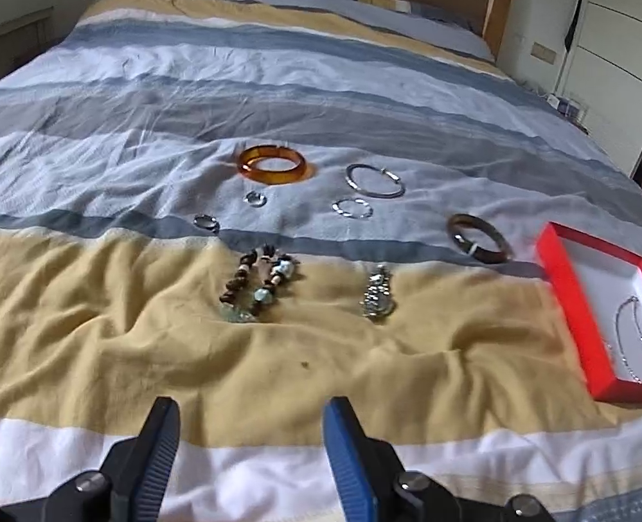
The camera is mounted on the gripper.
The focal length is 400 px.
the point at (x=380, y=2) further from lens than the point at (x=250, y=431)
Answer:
yes
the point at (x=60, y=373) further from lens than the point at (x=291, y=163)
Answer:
no
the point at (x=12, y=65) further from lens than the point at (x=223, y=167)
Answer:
yes
